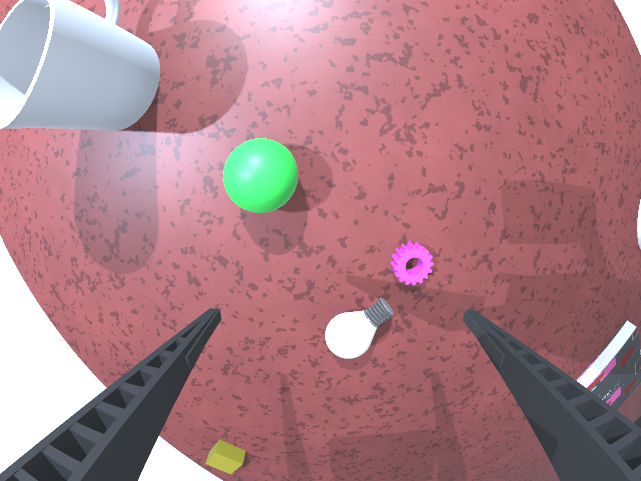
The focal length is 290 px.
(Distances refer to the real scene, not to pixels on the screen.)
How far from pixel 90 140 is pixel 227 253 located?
13.7 cm

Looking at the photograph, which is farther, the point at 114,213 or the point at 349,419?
the point at 349,419

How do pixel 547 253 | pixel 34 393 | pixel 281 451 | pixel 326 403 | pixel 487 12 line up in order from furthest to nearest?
pixel 34 393
pixel 281 451
pixel 326 403
pixel 547 253
pixel 487 12

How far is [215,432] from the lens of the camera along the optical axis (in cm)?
23.4

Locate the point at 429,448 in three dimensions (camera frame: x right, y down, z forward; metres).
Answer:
(0.116, 0.221, 0.243)

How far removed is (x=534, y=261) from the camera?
18.5 centimetres

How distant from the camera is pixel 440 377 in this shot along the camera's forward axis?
213mm

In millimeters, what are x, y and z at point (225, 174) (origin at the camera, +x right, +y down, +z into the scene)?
(-47, -33, 138)

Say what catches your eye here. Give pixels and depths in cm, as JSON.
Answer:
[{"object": "mug", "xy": [72, 68], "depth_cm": 7.9}, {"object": "book", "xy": [616, 367], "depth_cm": 20.2}, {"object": "bulb", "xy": [356, 329], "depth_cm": 16.9}, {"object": "block", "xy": [225, 457], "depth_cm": 22.2}, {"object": "ball", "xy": [260, 175], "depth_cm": 13.1}, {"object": "gear", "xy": [415, 271], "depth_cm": 18.0}]

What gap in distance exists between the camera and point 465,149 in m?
0.165

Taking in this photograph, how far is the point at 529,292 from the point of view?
192 millimetres

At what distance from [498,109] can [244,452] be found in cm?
36.9

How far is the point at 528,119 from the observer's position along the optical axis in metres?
0.157

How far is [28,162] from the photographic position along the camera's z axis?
162 millimetres

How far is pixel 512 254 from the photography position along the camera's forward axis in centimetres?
18.4

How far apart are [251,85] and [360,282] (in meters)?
0.140

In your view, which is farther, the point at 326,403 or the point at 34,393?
the point at 34,393

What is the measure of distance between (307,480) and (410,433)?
0.137 m
